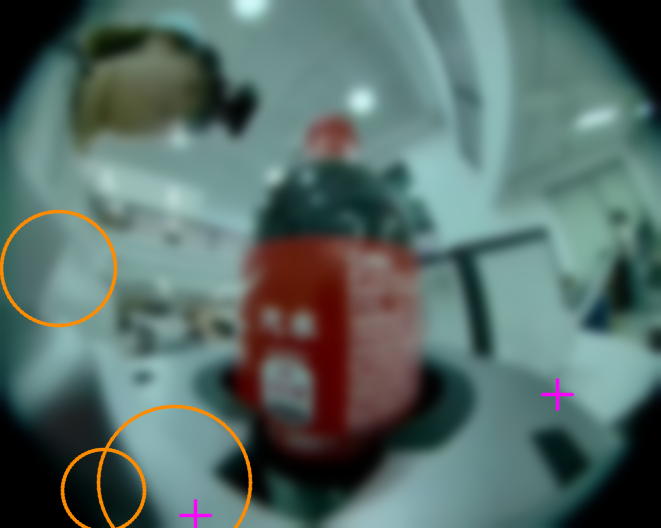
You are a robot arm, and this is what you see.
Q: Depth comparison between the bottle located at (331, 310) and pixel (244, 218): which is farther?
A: pixel (244, 218)
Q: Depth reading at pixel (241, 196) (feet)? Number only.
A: 14.1
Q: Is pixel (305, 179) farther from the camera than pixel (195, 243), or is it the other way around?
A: pixel (195, 243)
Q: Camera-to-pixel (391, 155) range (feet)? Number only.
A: 11.6
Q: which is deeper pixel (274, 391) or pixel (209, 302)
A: pixel (209, 302)
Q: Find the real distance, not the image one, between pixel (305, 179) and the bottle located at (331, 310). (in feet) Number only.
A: 0.2
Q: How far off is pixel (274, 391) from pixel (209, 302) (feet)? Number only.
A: 19.8
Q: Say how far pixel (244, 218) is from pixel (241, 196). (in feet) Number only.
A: 2.3
